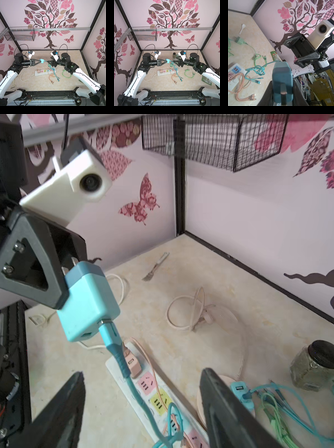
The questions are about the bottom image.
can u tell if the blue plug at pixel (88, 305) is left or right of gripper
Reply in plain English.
That's left.
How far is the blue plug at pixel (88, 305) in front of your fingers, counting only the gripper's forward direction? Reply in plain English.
About 5 centimetres, forward only.
